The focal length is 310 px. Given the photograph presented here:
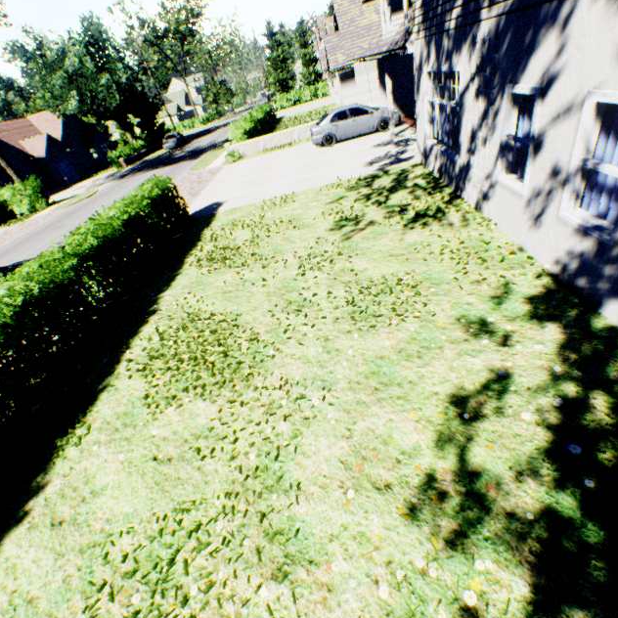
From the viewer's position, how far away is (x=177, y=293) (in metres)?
7.98

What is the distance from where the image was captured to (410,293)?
18.6 ft

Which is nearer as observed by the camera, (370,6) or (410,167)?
(410,167)

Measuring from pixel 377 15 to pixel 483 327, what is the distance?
29.1 m

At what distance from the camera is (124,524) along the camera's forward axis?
3669 millimetres

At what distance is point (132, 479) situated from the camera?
162 inches

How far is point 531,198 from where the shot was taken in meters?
5.34

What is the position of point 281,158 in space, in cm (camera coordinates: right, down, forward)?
(-163, -877, 1828)

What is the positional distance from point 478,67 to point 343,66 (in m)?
21.7

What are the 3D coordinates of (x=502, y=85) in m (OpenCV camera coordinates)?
(3.44, -3.97, 5.53)

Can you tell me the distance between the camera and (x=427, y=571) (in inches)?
106

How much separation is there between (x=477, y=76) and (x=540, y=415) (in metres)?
6.57

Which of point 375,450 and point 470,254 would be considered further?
point 470,254

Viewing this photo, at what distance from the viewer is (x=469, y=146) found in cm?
724

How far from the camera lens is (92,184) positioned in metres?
32.1

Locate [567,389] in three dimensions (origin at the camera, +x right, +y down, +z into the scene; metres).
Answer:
(2.99, 0.93, 3.61)

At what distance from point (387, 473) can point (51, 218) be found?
2710 cm

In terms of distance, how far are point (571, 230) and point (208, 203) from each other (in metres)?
13.3

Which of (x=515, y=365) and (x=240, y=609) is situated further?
(x=515, y=365)

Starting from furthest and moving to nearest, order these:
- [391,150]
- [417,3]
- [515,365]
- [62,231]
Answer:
[62,231] > [391,150] > [417,3] > [515,365]

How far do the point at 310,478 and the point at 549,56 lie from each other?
253 inches

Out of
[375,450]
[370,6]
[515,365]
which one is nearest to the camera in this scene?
[375,450]

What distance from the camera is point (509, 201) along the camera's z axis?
19.8 ft
